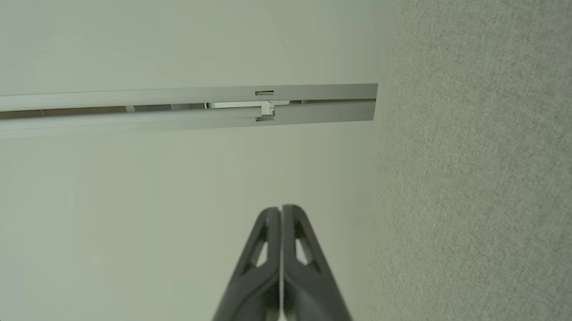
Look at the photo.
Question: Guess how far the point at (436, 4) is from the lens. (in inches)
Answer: 10.8 in

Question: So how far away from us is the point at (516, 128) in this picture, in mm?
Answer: 191 mm

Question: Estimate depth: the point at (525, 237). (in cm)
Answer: 18.4 cm

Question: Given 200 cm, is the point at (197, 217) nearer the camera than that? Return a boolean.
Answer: true

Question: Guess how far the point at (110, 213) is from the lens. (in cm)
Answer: 81.1 cm

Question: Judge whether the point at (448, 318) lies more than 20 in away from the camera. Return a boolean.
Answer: false

